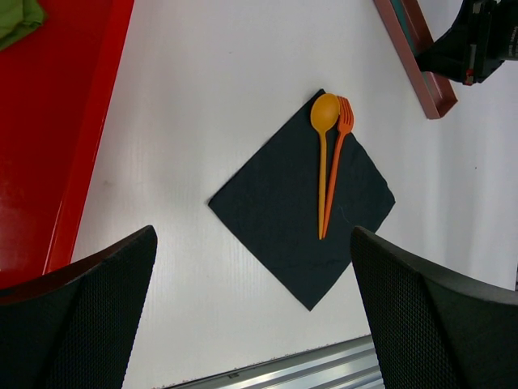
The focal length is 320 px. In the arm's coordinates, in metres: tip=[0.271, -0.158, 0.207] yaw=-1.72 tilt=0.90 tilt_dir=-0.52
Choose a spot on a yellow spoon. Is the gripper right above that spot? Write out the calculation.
Yellow spoon: at (326, 107)
Spot straight below the gripper: (175, 204)
Offset right in the image ≈ 0.170 m
Offset up in the image ≈ 0.109 m
Image right, in the arm's axes = (cos(yaw), sin(yaw)) = (cos(-1.72), sin(-1.72)) = (-0.149, -0.989)
Image up, in the arm's axes = (-sin(yaw), cos(yaw)) = (0.989, -0.149)
Move = offset right × image right + offset up × image up = 0.170 × (-0.149, -0.989) + 0.109 × (0.989, -0.149) = (0.082, -0.184) m
New position = tip + move = (0.271, -0.158) + (0.082, -0.184) = (0.353, -0.342) m
Distance to move = √(0.082² + (-0.184)²) = 0.201 m
Lined up (within 0.02 m)? 0.201 ≥ 0.02, so no
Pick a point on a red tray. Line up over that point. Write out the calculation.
Red tray: at (58, 73)
Spot straight below the gripper: (175, 204)
Offset right in the image ≈ -0.098 m
Offset up in the image ≈ 0.115 m
Image right, in the arm's axes = (cos(yaw), sin(yaw)) = (cos(-1.72), sin(-1.72)) = (-0.149, -0.989)
Image up, in the arm's axes = (-sin(yaw), cos(yaw)) = (0.989, -0.149)
Move = offset right × image right + offset up × image up = -0.098 × (-0.149, -0.989) + 0.115 × (0.989, -0.149) = (0.128, 0.080) m
New position = tip + move = (0.271, -0.158) + (0.128, 0.080) = (0.399, -0.078) m
Distance to move = √(0.128² + 0.080²) = 0.151 m
Lined up to begin with (within 0.02 m)? 0.151 ≥ 0.02, so no
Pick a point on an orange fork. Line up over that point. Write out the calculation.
Orange fork: at (346, 121)
Spot straight below the gripper: (175, 204)
Offset right in the image ≈ 0.202 m
Offset up in the image ≈ 0.095 m
Image right, in the arm's axes = (cos(yaw), sin(yaw)) = (cos(-1.72), sin(-1.72)) = (-0.149, -0.989)
Image up, in the arm's axes = (-sin(yaw), cos(yaw)) = (0.989, -0.149)
Move = offset right × image right + offset up × image up = 0.202 × (-0.149, -0.989) + 0.095 × (0.989, -0.149) = (0.064, -0.214) m
New position = tip + move = (0.271, -0.158) + (0.064, -0.214) = (0.335, -0.372) m
Distance to move = √(0.064² + (-0.214)²) = 0.223 m
Lined up to begin with (within 0.02 m)? 0.223 ≥ 0.02, so no
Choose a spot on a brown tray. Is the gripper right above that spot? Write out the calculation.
Brown tray: at (434, 91)
Spot straight below the gripper: (175, 204)
Offset right in the image ≈ 0.368 m
Offset up in the image ≈ 0.154 m
Image right, in the arm's axes = (cos(yaw), sin(yaw)) = (cos(-1.72), sin(-1.72)) = (-0.149, -0.989)
Image up, in the arm's axes = (-sin(yaw), cos(yaw)) = (0.989, -0.149)
Move = offset right × image right + offset up × image up = 0.368 × (-0.149, -0.989) + 0.154 × (0.989, -0.149) = (0.097, -0.387) m
New position = tip + move = (0.271, -0.158) + (0.097, -0.387) = (0.368, -0.545) m
Distance to move = √(0.097² + (-0.387)²) = 0.399 m
Lined up (within 0.02 m)? 0.399 ≥ 0.02, so no
